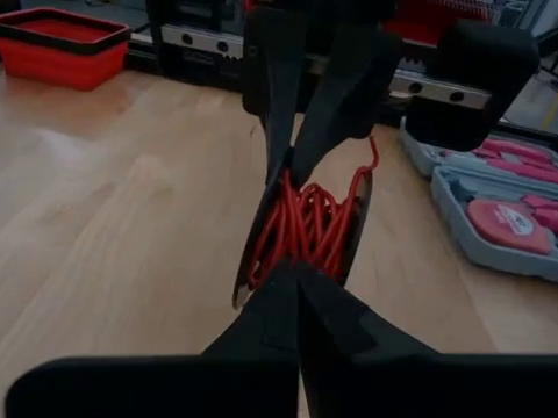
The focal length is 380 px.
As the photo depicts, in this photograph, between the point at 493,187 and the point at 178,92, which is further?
the point at 178,92

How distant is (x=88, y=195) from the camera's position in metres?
0.262

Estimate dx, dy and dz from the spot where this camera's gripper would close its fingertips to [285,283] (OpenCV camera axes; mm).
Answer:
(-4, -3, -23)

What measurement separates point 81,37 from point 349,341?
20.34 inches

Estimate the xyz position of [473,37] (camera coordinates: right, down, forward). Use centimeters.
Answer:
(8.5, -7.5, 16.8)

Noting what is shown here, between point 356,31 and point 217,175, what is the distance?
0.180 metres

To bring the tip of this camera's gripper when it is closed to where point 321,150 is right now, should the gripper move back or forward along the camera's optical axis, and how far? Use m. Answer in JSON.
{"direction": "forward", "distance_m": 0.050}

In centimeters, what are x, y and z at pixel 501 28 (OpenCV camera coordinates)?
(10.2, -8.3, 17.6)

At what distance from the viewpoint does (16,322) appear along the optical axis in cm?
17.4

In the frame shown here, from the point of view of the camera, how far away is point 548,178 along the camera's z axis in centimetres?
41.9

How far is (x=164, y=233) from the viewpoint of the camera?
247 millimetres

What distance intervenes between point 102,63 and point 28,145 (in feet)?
0.506

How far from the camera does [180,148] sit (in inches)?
13.50

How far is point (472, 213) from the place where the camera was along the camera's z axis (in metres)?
0.302

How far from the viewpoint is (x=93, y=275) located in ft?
0.679

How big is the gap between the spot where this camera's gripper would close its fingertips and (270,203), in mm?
41

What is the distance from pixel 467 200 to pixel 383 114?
7.43 inches

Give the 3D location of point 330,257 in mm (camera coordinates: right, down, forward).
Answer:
(19, 18, 138)

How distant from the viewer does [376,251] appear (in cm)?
27.8

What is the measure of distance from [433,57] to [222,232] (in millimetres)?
163

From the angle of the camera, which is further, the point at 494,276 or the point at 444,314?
the point at 494,276

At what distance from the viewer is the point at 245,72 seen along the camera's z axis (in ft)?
0.617

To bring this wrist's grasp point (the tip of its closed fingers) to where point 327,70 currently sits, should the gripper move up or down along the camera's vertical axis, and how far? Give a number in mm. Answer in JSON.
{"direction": "up", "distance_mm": 81}

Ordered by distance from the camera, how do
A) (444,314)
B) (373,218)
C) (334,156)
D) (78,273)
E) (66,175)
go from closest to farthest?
(78,273) → (444,314) → (66,175) → (373,218) → (334,156)

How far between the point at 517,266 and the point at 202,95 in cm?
36.7

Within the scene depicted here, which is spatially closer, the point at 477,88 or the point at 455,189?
the point at 477,88

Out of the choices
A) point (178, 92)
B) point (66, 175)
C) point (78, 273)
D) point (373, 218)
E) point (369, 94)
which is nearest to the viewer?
point (369, 94)
